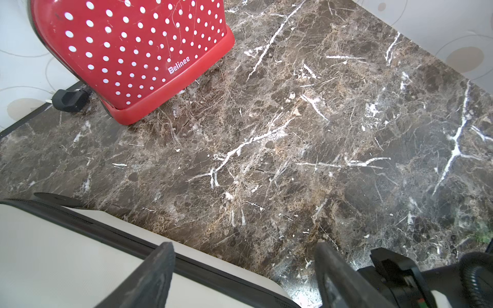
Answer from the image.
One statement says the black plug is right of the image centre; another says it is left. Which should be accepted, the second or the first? the second
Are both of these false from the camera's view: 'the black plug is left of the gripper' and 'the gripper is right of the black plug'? no
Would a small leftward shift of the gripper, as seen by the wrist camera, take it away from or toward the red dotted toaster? toward
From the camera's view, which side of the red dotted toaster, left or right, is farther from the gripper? left
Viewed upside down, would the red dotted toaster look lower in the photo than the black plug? yes
